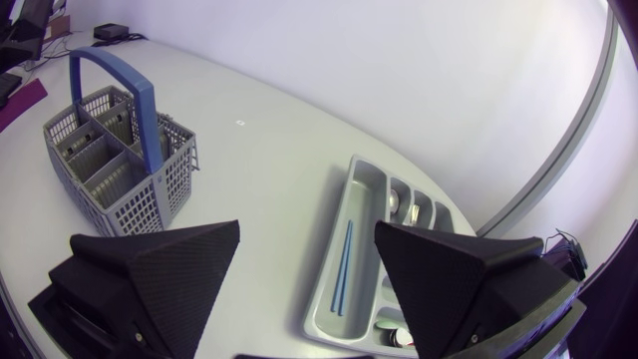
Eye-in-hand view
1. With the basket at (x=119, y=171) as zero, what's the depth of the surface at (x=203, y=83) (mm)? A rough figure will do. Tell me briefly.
Roughly 386 millimetres farther from the camera.
